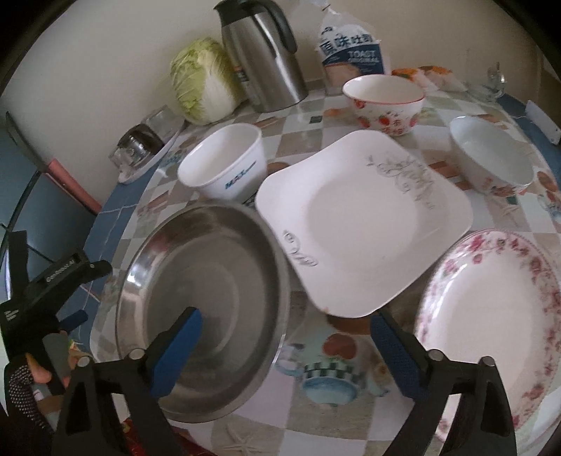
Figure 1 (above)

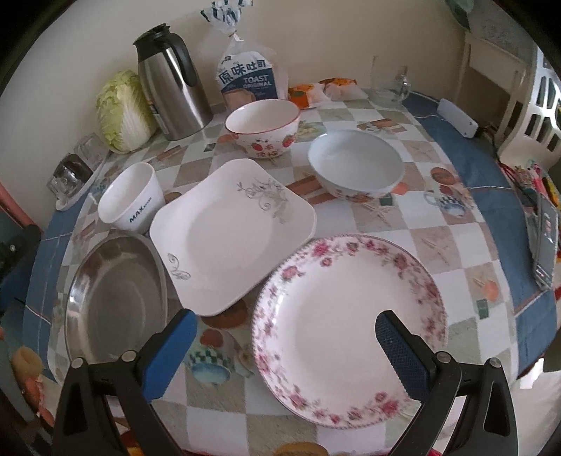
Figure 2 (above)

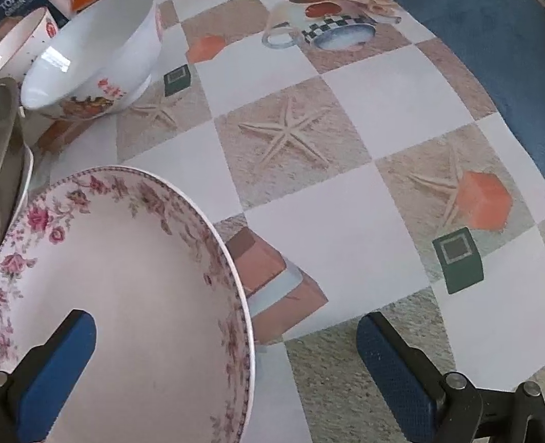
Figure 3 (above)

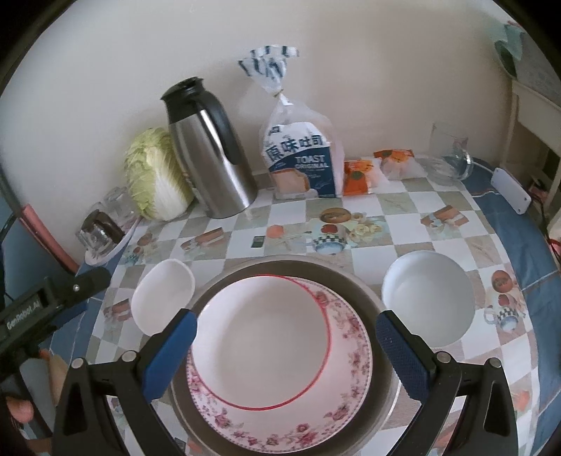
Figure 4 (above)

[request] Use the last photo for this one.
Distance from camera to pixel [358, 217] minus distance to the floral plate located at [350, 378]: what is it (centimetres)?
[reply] roughly 17.5 cm
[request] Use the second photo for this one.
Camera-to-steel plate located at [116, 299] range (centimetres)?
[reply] roughly 23.1 cm
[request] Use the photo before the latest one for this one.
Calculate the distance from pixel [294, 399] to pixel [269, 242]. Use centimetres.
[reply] roughly 7.0 cm
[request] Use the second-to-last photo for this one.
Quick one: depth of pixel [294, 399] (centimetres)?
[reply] roughly 11.5 cm
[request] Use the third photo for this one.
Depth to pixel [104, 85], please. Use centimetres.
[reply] roughly 14.1 cm
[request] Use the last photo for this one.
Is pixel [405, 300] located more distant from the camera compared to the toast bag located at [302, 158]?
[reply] no
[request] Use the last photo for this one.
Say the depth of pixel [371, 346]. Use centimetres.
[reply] roughly 16.5 cm
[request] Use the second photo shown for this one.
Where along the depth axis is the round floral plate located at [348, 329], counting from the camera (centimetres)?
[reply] roughly 18.6 cm
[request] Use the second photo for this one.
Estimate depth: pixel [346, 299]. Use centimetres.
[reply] roughly 20.0 cm
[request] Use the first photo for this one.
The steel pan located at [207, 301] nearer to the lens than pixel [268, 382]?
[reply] no
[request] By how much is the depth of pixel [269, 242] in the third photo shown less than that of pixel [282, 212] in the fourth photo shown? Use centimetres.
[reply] 24.8 cm
